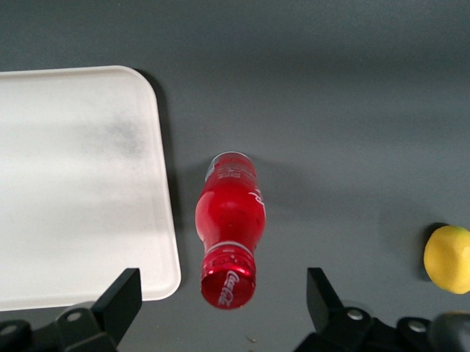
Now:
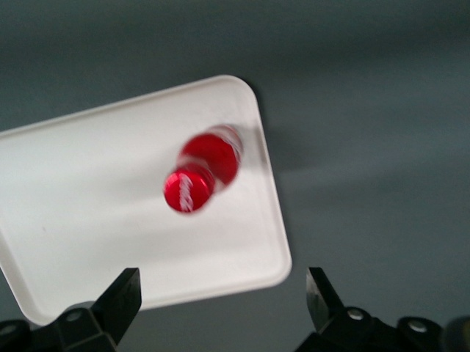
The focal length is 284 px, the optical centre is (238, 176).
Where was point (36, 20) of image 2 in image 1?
out of view
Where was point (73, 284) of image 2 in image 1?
out of view
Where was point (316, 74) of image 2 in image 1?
[227, 81]
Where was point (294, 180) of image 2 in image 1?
[193, 193]
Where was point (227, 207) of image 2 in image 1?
[116, 211]
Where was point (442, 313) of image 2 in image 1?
hidden
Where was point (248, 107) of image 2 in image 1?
[147, 105]
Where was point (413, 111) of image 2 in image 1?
[327, 138]
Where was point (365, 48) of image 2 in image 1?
[284, 61]
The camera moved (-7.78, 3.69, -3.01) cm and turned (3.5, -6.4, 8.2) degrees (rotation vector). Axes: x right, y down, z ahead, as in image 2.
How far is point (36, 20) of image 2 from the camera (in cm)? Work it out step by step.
In image 1: out of view, so can't triangulate
Depth ≈ 30.8 cm
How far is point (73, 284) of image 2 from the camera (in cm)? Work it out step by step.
In image 1: out of view, so can't triangulate
Depth ≈ 38.8 cm
